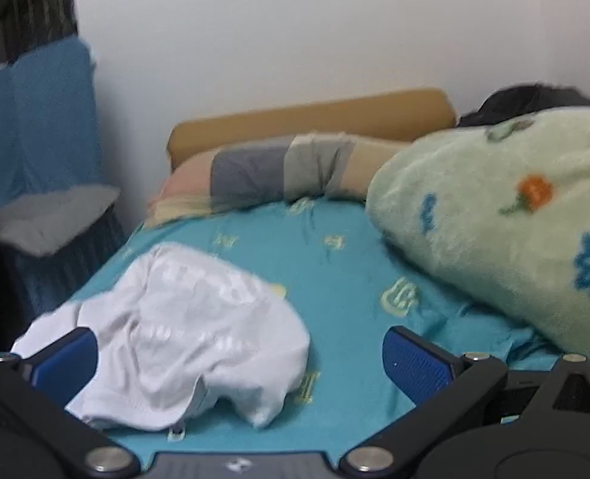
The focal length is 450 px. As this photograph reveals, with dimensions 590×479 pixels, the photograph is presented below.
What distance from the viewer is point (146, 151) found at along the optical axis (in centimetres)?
144.3

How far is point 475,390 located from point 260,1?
1381 mm

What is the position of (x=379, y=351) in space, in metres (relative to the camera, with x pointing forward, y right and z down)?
(0.468, 0.092, 0.120)

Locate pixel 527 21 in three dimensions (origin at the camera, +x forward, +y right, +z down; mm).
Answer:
(1135, 748, -661)

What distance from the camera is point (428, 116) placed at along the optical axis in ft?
3.97

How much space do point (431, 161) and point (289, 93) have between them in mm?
840

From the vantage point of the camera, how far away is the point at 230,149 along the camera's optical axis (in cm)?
103.7

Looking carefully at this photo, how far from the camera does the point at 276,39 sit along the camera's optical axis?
1.27 metres

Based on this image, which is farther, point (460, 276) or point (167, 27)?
point (167, 27)

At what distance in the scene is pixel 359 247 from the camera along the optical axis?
73.4cm

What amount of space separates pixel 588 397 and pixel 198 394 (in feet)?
1.14

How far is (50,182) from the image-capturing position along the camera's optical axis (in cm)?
129.1

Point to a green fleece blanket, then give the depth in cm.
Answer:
(551, 236), 39.5 cm

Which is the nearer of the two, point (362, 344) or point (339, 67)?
point (362, 344)

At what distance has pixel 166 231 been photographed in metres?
0.89

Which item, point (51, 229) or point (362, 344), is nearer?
point (362, 344)

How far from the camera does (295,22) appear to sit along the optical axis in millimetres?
1242

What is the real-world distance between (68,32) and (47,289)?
3.289ft
